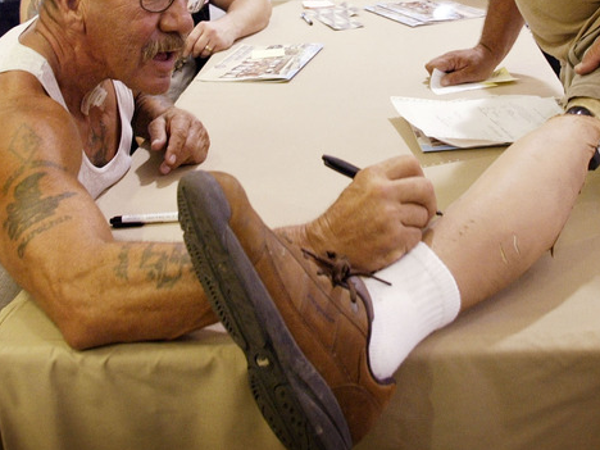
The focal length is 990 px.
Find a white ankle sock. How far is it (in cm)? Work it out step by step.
Pixel: (409, 307)
Endpoints: (375, 376), (435, 254)
Size in the image = √((435 - 375)² + (376 - 254)²) = 136 px
Physical size ≈ 11.7 cm
Distance from the camera = focal length × physical size / size in the image = 990 × 11.7 / 136 = 85.2 cm
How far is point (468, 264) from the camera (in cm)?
88.3
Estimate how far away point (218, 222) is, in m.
0.73
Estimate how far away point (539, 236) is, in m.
0.92
